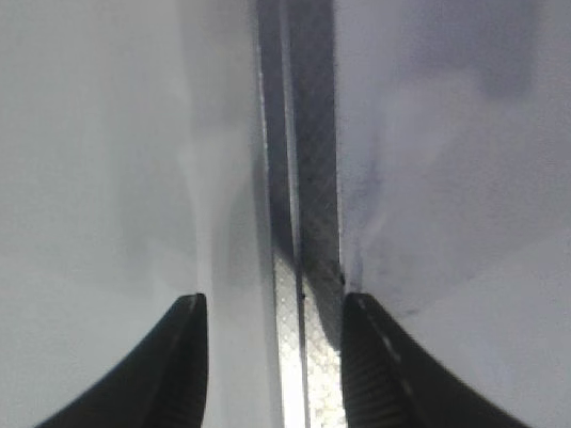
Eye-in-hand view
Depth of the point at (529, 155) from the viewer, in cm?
Roughly 12.2cm
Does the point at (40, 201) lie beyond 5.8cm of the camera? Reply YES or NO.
YES
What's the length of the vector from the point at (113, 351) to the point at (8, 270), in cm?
Roughly 3.2cm
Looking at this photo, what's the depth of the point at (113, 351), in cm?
Roughly 13.2cm
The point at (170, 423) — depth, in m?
Roughly 0.083m
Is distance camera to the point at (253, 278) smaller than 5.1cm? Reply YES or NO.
NO
